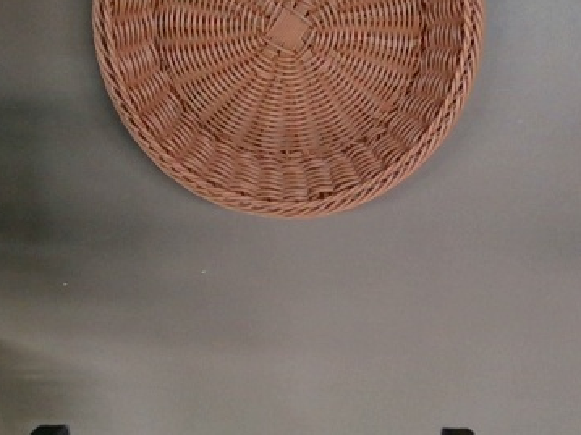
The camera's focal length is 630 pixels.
Please report the distance between the lens and the spot at column 474, row 65. (in mm)
476 millimeters.
Estimate the distance that separates the basket near column 288, row 23 and the spot at column 474, row 65. (in mm)
150 millimeters.
Please report the distance between the lens and the basket near column 288, row 23. (in mm)
509 millimeters.
Quick one: how much further out is the spot at column 114, row 361 than the spot at column 29, row 81 in mm?
93 millimeters.
